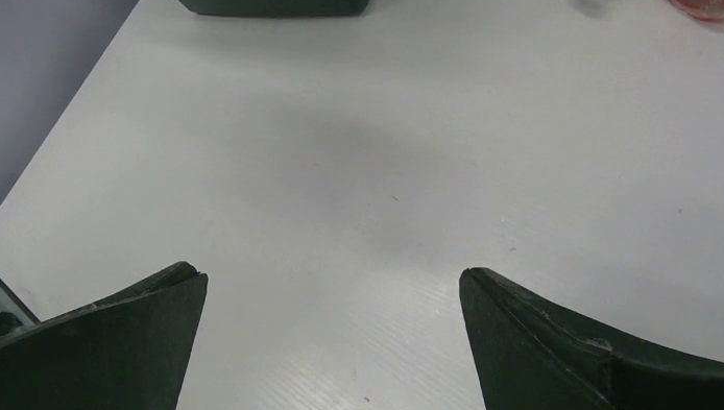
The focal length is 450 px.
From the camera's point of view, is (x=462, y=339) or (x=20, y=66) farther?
(x=20, y=66)

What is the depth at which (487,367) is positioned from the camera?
12.3cm

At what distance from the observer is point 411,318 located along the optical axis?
363 mm

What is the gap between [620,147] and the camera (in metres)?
0.36

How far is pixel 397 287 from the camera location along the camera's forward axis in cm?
37.5

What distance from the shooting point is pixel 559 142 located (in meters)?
0.38

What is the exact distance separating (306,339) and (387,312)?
7.6cm

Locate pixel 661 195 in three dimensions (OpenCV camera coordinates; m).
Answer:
(0.218, -0.007, 0.338)

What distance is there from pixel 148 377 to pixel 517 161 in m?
0.34

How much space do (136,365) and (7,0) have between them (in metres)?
0.67

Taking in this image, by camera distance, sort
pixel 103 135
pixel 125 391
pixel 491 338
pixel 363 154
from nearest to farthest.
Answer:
1. pixel 125 391
2. pixel 491 338
3. pixel 363 154
4. pixel 103 135

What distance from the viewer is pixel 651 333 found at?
0.31m

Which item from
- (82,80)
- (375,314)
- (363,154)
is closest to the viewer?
(375,314)

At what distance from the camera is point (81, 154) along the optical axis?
56.6cm

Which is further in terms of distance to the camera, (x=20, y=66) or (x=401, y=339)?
(x=20, y=66)

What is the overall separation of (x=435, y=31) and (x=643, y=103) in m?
0.20

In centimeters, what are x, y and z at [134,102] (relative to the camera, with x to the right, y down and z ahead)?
(-29.5, -13.2, 56.7)

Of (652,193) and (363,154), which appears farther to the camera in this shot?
(363,154)

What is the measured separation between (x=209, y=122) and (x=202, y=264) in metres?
0.17

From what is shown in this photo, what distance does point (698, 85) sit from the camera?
0.36 meters

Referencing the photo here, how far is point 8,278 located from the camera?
1.751 feet

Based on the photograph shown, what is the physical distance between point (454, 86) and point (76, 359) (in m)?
0.40

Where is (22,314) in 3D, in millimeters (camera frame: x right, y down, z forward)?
(-398, 128, 498)
